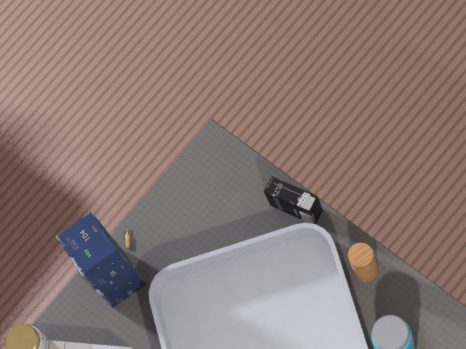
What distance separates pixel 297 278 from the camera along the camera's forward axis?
237.9 cm

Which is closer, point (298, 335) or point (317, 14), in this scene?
point (298, 335)

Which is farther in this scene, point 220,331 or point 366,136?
point 366,136

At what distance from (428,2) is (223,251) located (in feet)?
4.471

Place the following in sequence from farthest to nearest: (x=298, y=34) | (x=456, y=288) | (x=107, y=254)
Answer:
(x=298, y=34), (x=456, y=288), (x=107, y=254)

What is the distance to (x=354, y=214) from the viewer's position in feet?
11.008

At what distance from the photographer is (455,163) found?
11.003 ft

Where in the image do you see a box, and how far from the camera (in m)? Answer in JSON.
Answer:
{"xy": [293, 200], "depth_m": 2.353}

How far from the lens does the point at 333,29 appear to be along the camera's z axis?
353.3cm

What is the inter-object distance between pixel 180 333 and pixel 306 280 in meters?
0.226

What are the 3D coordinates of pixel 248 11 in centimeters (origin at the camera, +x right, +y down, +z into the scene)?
(3.9, -40.3, 359.2)

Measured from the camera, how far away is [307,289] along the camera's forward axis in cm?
236.9

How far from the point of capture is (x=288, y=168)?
11.237 feet

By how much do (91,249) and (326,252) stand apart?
0.396m

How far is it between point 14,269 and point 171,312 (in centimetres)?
114.2

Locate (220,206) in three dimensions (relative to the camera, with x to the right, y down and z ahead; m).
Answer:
(-0.020, 0.054, 2.452)

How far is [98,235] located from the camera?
7.416ft

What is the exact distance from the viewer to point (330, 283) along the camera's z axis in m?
2.365
